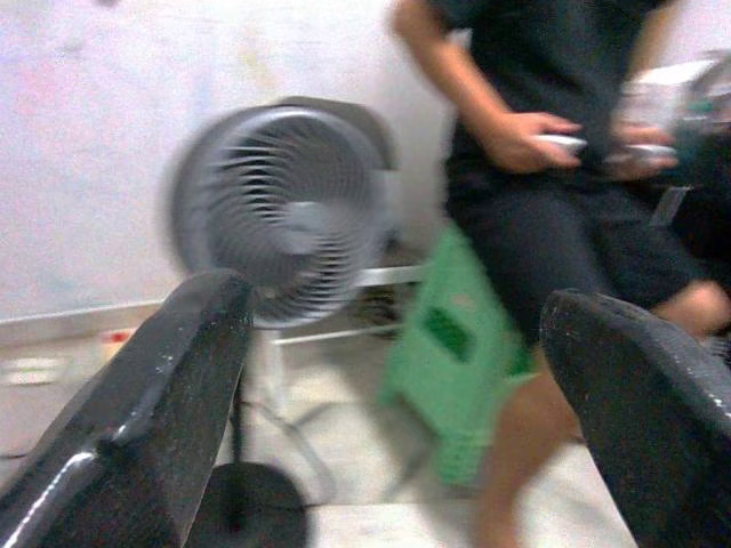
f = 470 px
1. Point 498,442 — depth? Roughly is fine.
82 cm
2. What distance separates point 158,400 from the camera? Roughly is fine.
6 cm
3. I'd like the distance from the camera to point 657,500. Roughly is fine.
7 cm
